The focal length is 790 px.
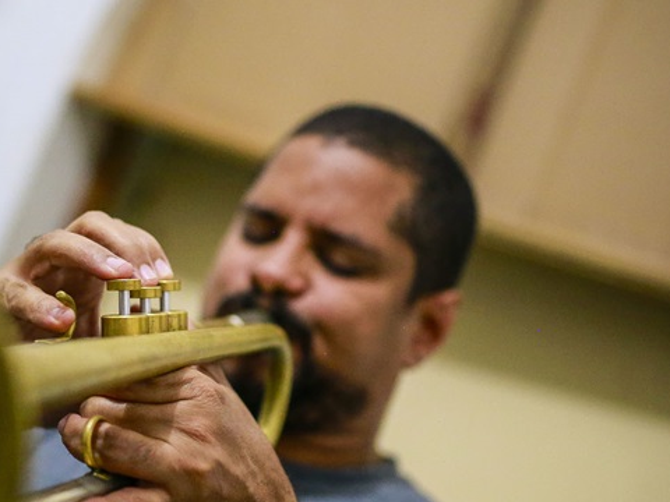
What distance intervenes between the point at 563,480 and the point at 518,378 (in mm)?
151

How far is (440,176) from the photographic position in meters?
0.90

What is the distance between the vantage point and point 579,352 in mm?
1219

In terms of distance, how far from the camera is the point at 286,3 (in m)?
1.54

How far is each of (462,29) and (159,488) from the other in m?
1.13

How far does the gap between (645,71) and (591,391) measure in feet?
1.57

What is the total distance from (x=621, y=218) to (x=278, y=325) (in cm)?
70

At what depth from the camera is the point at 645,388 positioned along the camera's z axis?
3.92ft

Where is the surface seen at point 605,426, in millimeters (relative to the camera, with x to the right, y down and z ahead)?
(371, 248, 1161)

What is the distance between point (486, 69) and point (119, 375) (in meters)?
1.09

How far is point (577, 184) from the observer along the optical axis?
1317 millimetres

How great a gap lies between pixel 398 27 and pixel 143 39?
520 millimetres

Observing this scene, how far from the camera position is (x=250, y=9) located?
1551mm

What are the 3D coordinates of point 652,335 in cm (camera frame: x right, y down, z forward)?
(47, 13, 127)

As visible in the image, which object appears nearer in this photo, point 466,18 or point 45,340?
point 45,340

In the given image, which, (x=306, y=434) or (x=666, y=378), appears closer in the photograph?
(x=306, y=434)

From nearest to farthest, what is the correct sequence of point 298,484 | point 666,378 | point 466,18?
point 298,484 < point 666,378 < point 466,18

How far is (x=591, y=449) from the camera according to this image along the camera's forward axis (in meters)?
1.13

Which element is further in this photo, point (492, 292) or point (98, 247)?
point (492, 292)

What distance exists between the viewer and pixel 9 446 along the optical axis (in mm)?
375

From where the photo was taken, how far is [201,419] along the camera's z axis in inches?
20.8

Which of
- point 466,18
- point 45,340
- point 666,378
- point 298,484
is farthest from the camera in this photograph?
point 466,18

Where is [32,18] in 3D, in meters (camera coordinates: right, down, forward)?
(-0.65, -0.50, 1.67)
